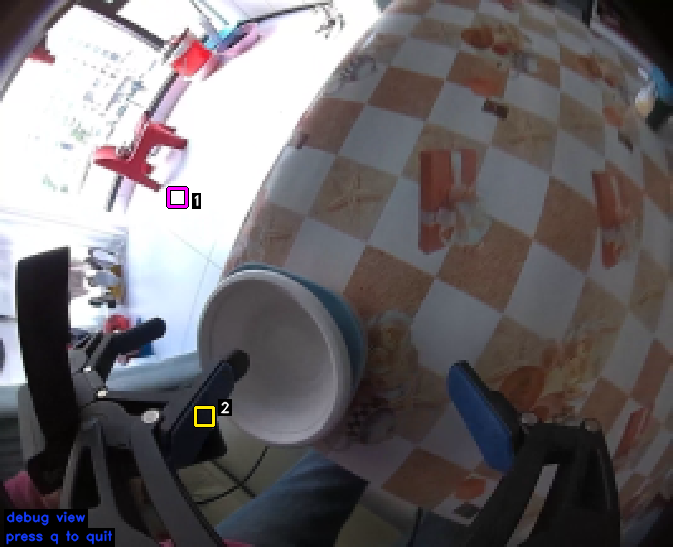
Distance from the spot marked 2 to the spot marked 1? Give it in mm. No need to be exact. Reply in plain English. 1619 mm or so.
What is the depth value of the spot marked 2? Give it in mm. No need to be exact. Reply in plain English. Roughly 74 mm from the viewpoint.
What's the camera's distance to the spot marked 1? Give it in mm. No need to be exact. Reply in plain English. Somewhere near 1274 mm.
